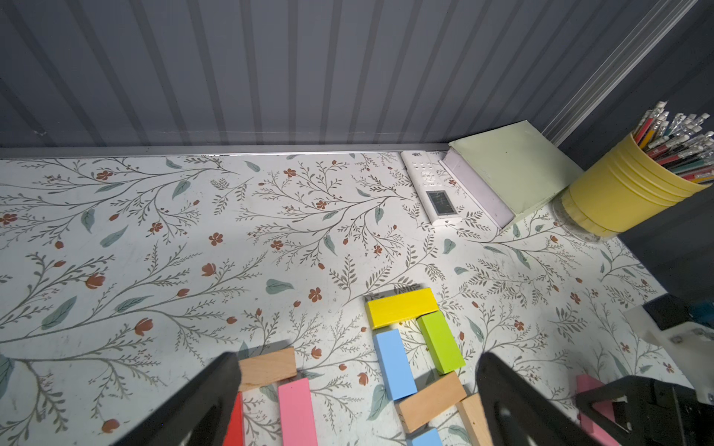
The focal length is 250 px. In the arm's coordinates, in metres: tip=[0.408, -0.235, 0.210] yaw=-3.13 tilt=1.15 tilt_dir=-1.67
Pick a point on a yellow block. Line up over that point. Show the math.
Yellow block: at (402, 313)
Where the gripper would land: (312, 405)
Error right in the picture ≈ 0.099 m
Error up in the picture ≈ 0.087 m
Picture right, in the arm's axes = (cos(yaw), sin(yaw)) = (cos(-3.13), sin(-3.13)) = (-1.000, -0.012)
Picture up, in the arm's axes = (-sin(yaw), cos(yaw)) = (0.012, -1.000)
Move = error right × picture right + error up × picture up = 0.099 × (-1.000, -0.012) + 0.087 × (0.012, -1.000) = (-0.098, -0.088) m
Goal = tip + move = (0.408, -0.235) + (-0.098, -0.088) = (0.310, -0.323) m
Length of the move = √((-0.098)² + (-0.088)²) = 0.132 m
Lined up before moving (within 0.02 m)? 0.132 ≥ 0.02, so no
